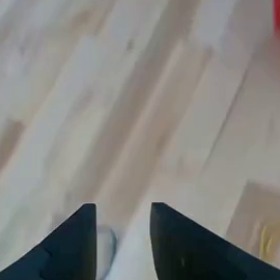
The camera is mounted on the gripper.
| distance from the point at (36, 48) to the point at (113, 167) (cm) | 22.3 |
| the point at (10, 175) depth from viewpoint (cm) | 39.4 |
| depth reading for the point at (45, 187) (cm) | 38.0 |
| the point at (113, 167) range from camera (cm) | 37.9 |
